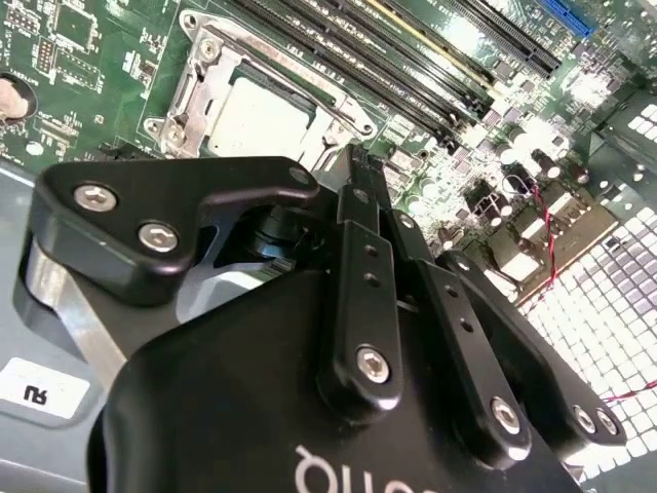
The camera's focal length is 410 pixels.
The distance between the camera and pixel 616,123 comes out to 19.2 cm.
Pixel 527,428 and pixel 616,123 are 18.0 cm apart.
Of pixel 329,23 and pixel 296,344, the shallower in depth is pixel 296,344.
